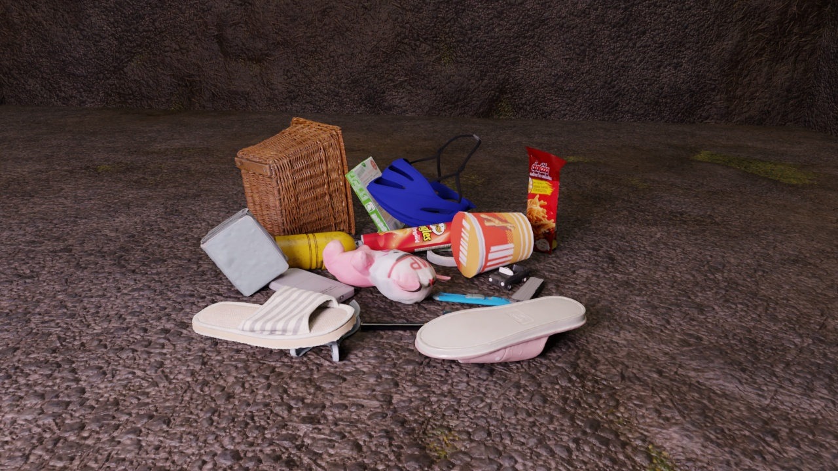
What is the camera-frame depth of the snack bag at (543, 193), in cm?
127.9
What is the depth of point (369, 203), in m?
1.294
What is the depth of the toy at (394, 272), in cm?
103.7
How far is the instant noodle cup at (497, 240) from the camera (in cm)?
114.4
